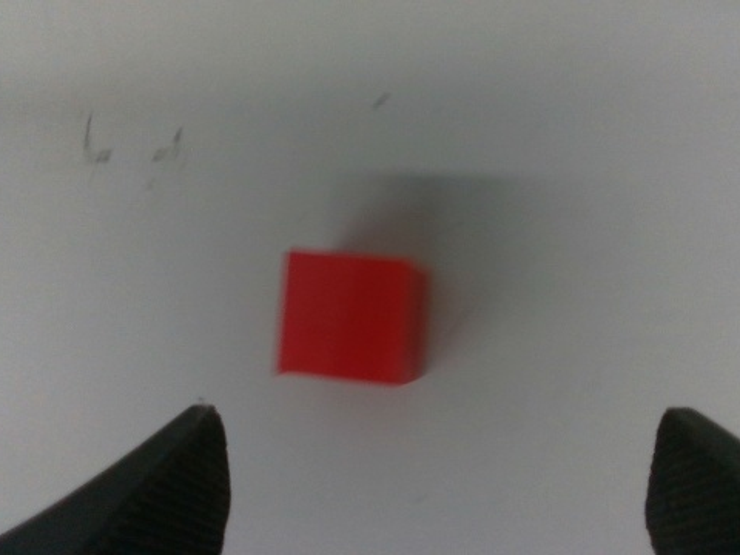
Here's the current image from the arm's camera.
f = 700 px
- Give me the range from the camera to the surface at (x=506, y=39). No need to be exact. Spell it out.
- three hundred twenty-one millimetres
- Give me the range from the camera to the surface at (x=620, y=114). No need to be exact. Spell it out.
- three hundred seven millimetres
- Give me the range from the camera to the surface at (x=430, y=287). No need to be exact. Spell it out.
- three hundred twenty millimetres
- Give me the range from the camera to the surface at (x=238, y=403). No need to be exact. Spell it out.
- three hundred forty millimetres
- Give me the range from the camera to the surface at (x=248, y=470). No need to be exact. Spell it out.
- three hundred thirty-seven millimetres
